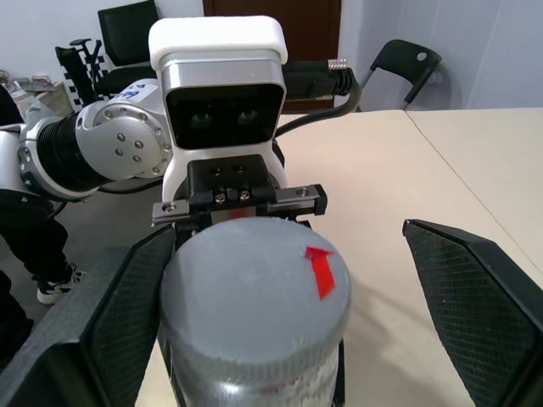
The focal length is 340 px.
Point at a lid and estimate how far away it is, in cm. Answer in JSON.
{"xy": [255, 281], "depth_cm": 8.2}
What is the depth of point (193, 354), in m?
0.073
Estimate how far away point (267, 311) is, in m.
0.077
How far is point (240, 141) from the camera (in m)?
0.149
